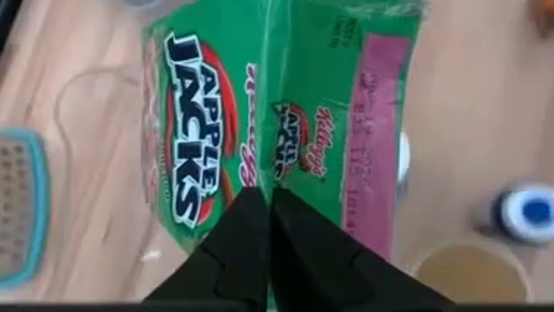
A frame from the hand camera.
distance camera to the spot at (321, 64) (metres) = 0.115
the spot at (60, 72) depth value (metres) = 0.462
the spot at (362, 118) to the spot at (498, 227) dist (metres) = 0.197
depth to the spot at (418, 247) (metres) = 0.362
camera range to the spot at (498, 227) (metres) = 0.286
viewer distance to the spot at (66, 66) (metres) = 0.462
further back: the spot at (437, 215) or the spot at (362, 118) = spot at (437, 215)
